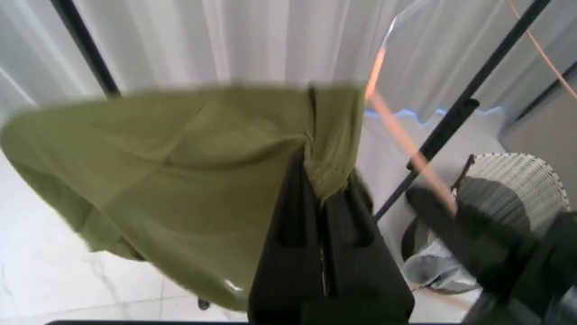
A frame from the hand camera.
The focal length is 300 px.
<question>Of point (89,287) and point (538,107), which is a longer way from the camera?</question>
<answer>point (538,107)</answer>
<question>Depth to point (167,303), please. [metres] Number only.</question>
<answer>1.06</answer>
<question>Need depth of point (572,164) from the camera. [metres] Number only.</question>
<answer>1.32</answer>
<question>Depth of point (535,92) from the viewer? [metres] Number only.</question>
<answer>1.59</answer>
